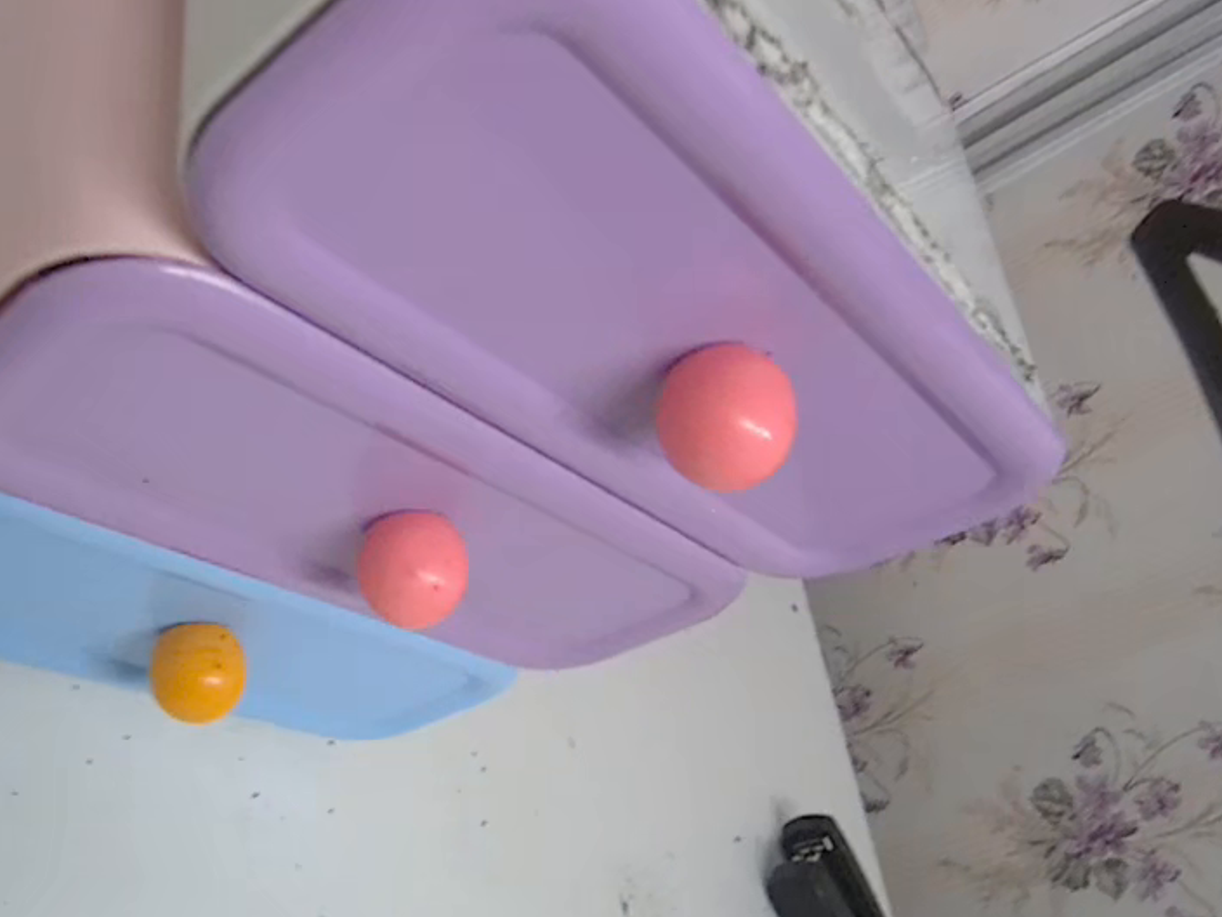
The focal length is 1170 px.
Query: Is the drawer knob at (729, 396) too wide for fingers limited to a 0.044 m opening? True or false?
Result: False.
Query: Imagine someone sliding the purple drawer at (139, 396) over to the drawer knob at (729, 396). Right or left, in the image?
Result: Right.
